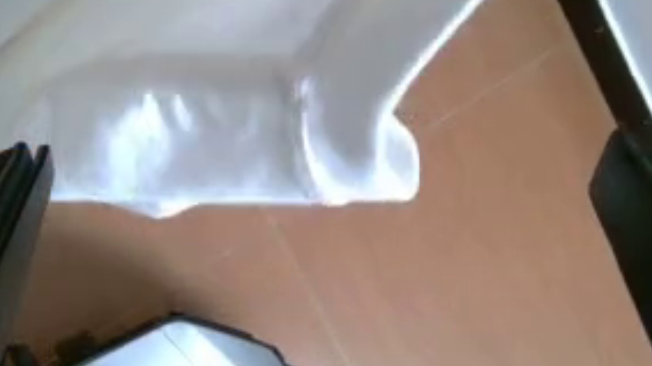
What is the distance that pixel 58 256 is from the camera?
1148 millimetres

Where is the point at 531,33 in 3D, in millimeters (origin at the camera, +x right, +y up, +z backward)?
(422, 313, -1622)

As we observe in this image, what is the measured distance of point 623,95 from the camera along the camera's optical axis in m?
1.665

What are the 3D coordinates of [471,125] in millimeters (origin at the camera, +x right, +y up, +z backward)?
(282, 115, -1525)

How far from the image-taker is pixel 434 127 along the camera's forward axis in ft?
4.874

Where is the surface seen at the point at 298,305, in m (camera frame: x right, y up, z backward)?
(-0.051, -0.210, -1.314)

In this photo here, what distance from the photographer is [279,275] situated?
1305 millimetres

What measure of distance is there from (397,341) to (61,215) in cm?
63.7

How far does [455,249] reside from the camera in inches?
57.81

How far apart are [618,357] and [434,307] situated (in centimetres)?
45.5

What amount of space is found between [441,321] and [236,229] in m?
0.437

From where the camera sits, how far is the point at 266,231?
1.304 meters

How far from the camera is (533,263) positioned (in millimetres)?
1543

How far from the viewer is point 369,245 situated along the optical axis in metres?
1.388

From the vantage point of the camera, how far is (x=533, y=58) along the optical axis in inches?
63.59

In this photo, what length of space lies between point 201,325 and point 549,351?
80.8 centimetres
